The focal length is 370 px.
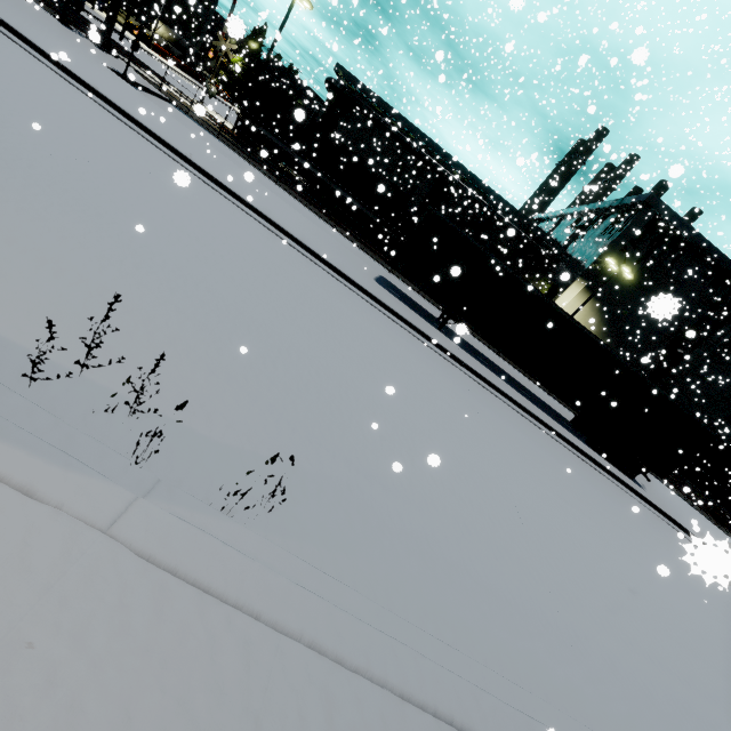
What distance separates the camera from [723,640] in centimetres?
861

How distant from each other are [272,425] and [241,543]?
169cm

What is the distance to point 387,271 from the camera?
21.9m

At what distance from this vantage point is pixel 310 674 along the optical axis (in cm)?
245

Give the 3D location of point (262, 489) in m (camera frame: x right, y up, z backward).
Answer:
(-1.06, -1.27, -3.74)

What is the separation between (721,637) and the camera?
8.63 meters

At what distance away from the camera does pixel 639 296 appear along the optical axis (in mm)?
32281

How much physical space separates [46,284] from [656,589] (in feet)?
41.7

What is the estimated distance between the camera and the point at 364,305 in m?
12.4

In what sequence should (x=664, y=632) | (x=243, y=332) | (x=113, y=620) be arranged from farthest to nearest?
(x=664, y=632)
(x=243, y=332)
(x=113, y=620)

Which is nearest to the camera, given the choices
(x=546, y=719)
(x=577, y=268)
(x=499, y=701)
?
(x=499, y=701)

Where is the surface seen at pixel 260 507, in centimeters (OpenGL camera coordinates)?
(-102, -138, -356)

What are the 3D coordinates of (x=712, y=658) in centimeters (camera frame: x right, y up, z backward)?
(700, -592, -738)

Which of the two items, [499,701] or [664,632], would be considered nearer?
[499,701]

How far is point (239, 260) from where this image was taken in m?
8.41

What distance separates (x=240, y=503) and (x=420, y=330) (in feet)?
36.1

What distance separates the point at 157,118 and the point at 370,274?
33.4ft

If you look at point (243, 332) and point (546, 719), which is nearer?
point (546, 719)

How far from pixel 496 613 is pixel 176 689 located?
382cm

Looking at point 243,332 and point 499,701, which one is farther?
point 243,332

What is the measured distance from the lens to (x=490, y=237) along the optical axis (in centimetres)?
3384

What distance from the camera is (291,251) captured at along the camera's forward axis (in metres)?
12.0

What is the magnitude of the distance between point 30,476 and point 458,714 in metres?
3.51
